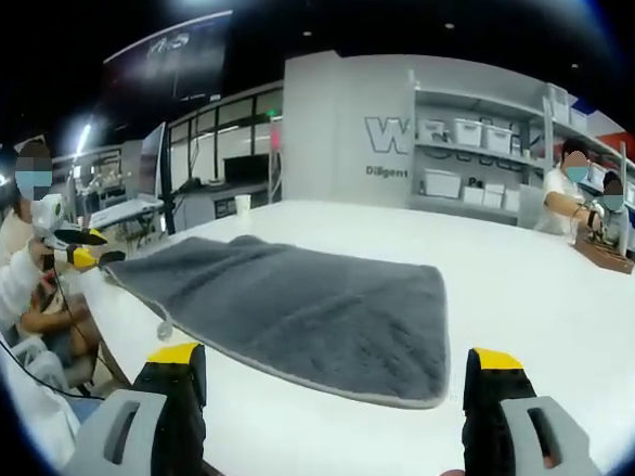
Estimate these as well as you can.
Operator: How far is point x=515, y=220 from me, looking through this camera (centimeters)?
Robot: 201.5 cm
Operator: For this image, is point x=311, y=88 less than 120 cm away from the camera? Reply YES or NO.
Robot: NO
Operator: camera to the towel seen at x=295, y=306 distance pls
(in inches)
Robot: 12.9 in
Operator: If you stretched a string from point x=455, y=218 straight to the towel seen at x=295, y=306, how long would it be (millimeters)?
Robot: 972 mm
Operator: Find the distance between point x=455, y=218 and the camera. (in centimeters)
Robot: 96.9 cm
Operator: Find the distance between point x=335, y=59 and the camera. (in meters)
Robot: 2.340 m
